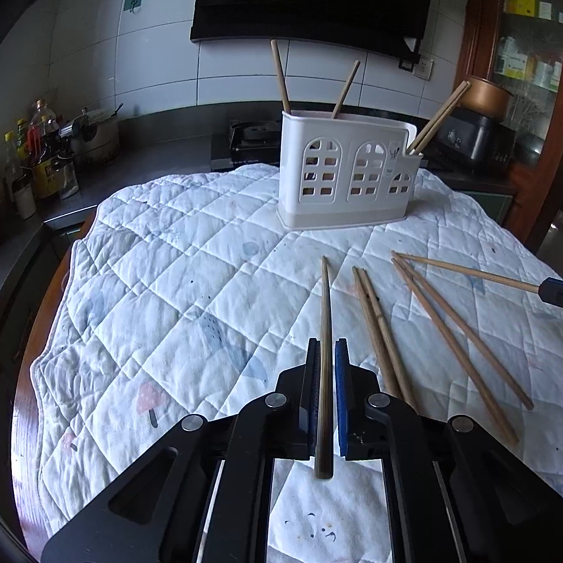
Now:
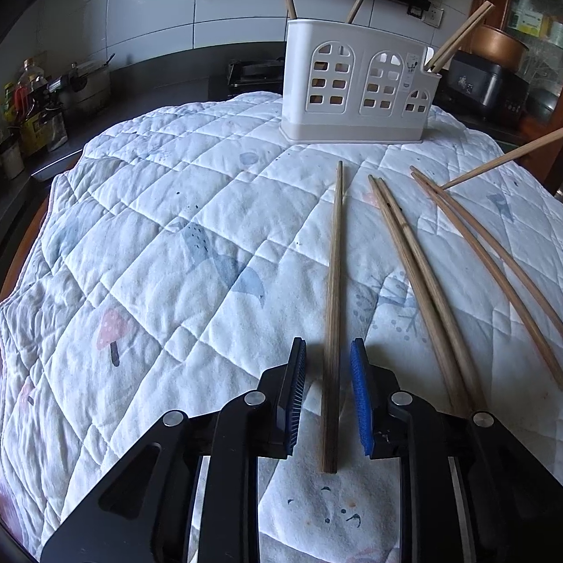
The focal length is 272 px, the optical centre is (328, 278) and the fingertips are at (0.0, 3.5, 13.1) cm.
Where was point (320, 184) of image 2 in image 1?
[311, 277]
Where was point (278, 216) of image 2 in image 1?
[276, 311]
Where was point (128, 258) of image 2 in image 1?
[155, 340]
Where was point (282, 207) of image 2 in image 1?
[280, 302]
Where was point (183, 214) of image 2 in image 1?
[198, 303]
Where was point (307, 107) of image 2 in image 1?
[301, 199]
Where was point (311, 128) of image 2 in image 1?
[304, 217]
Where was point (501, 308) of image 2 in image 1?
[459, 381]
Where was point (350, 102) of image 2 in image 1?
[339, 191]
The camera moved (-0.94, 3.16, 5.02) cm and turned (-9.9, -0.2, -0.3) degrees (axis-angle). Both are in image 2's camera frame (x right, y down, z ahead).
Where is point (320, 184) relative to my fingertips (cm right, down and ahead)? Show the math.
Same point in image 1: (311, 277)
Lens distortion: too large to triangulate
Estimated depth ≈ 22.0 cm
Right of the camera ≈ -0.7 cm
Down from the camera ≈ -7.9 cm
Offset = (right, down, depth) − fingertips = (-0.7, -7.9, 22.0) − (0.0, 3.5, 13.1) = (-0.7, -11.4, 8.9) cm
Between the fingers? no
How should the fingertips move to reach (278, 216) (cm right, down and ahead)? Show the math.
Same point in image 1: (276, 311)
Lens distortion: small
Without the rotation = (276, 311) rotated by (9.9, 0.2, 0.3) degrees = (277, 264)
Disparity in y = 264 − 216 = 48 px
Pixels from centre = 264 − 278 = -14 px
Depth = (focal length × move down − pixels from centre × move ahead) / disparity = (272 × 3.16 − (-14) × 5.02) / 48 = (859.52 − (-70.28)) / 48 = 929.8 / 48 = 19.4 cm
Right of the camera ≈ -3.7 cm
Down from the camera ≈ -4.6 cm
Offset = (right, down, depth) − fingertips = (-3.7, -4.6, 19.4) − (0.0, 3.5, 13.1) = (-3.7, -8.1, 6.3) cm
Between the fingers? no
